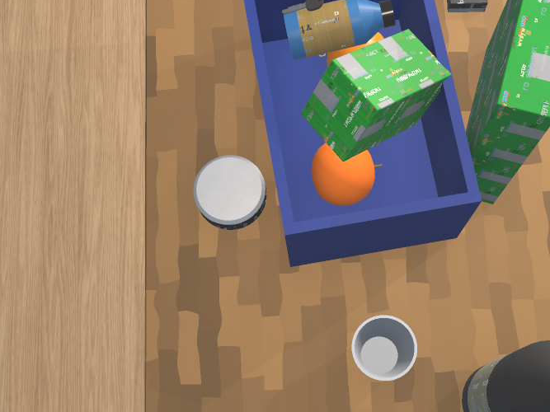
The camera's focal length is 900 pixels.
Q1. Please tell me the depth of the bottle located at (x=534, y=395) as seen from the camera. Tell me briefly.
A1. Estimated at 74.8 cm.

Q2. What's the z-distance of the box located at (x=524, y=68) from the camera? Tell me briefly.
A2. About 79.3 cm.

Q3. The box located at (x=524, y=68) from the surface at (x=336, y=203), distance? Tell me briefly.
A3. roughly 30.4 cm

Q4. Order the surface at (x=379, y=67) and the surface at (x=17, y=400) by distance to the camera: which is closest? Tell me briefly.
A4. The surface at (x=379, y=67) is nearer the lens.

Q5. Checking: how far is the surface at (x=28, y=189) from my camera right now? Tell me briefly.
A5. It's about 200.9 cm away.

Q6. From the camera, how far is the surface at (x=336, y=203)? Tell me briefly.
A6. I'd estimate 102.8 cm.

